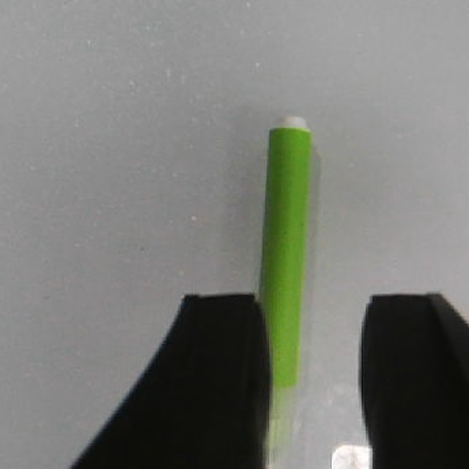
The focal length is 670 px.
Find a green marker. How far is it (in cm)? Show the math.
Position in the image: (286, 205)
Opposite edges: (276, 386), (292, 118)
Apparent size = sqrt((292 - 276)^2 + (386 - 118)^2) = 268 px
Physical size ≈ 9.8 cm
Distance from the camera = focal length * physical size / apparent size = 670 * 9.8 / 268 = 24.5 cm
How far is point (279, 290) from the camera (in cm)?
23.5
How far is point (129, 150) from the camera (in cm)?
25.4
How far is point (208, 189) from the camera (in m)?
0.253
